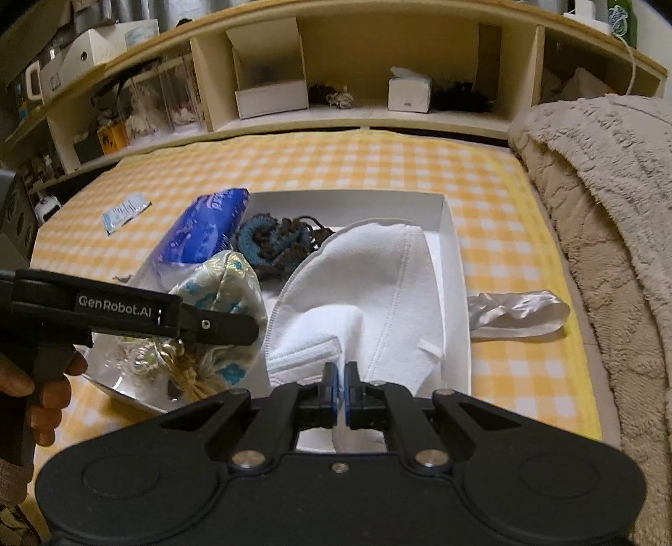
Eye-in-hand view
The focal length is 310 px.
Question: Now determine: the white face mask near [370, 294] or the yellow check cover near [378, 164], which is farther from the camera?
Answer: the yellow check cover

Question: Judging by depth only, is the spot at pixel [537, 188] nearer to the viewer than the silvery cloth strip near [516, 313]? True or false?
Answer: false

Question: How far is the spot at pixel [537, 188] located from the silvery cloth strip near [516, 313]?
Answer: 28.1 cm

Question: Quick one: depth of the spot at pixel [395, 343]?
Answer: 15.3 cm

